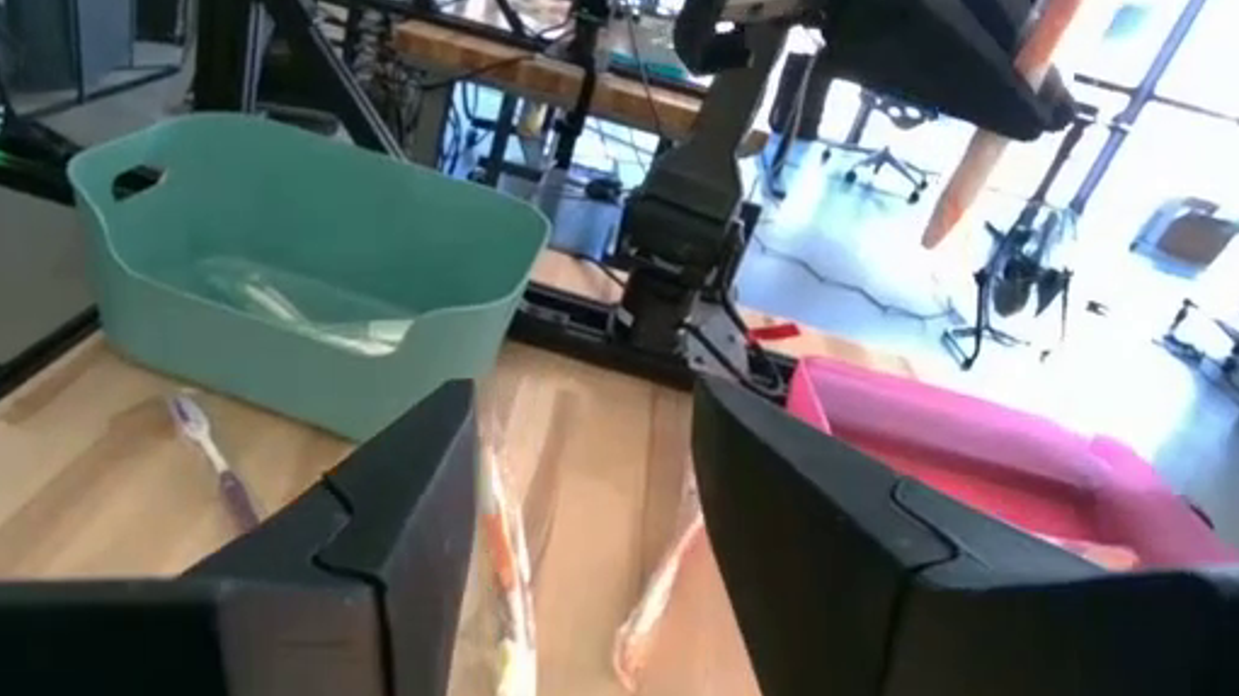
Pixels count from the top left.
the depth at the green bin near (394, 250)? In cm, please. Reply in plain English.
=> The camera sees the green bin near (394, 250) at a depth of 59.4 cm.
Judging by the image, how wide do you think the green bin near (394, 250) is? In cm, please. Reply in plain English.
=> Measured across, the green bin near (394, 250) comes to 24.7 cm.
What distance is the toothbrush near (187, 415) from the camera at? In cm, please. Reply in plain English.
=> The camera is separated from the toothbrush near (187, 415) by 45.0 cm.
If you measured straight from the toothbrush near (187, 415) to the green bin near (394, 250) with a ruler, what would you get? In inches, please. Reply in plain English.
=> The estimated distance from the green bin near (394, 250) to the toothbrush near (187, 415) is 7.8 in.
